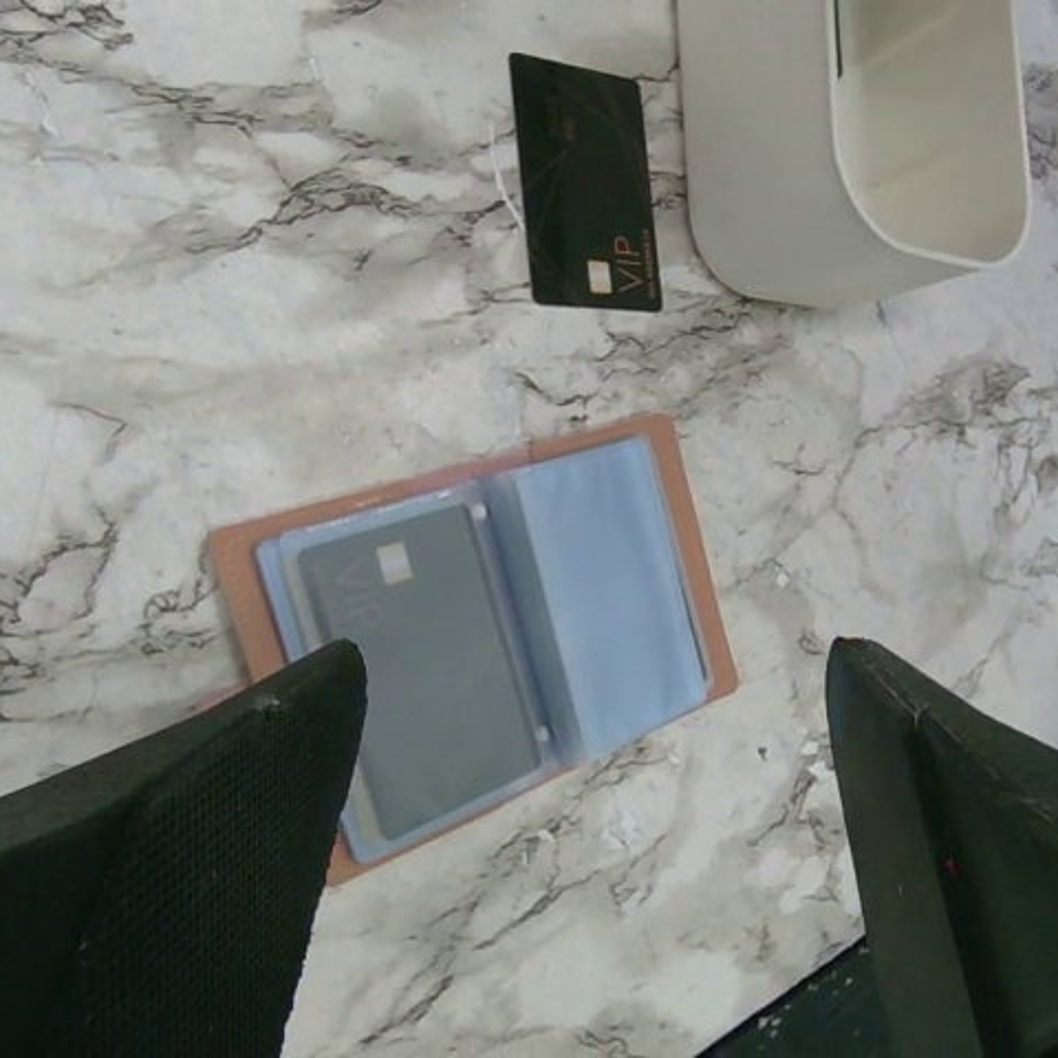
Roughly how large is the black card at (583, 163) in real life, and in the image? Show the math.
Actual span ≈ 8.4 cm
Edges: (574, 67), (597, 306)
Apparent span = sqrt((597 - 574)^2 + (306 - 67)^2) = 240 px
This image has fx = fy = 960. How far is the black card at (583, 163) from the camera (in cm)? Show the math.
Distance = focal length * actual span / apparent span = 960 * 8.4 / 240 = 33.6 cm
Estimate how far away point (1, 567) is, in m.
0.228
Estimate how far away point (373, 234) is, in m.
0.285
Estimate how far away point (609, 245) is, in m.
0.334
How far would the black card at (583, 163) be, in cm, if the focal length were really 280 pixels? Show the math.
Distance = focal length * actual span / apparent span = 280 * 8.4 / 240 = 9.8 cm
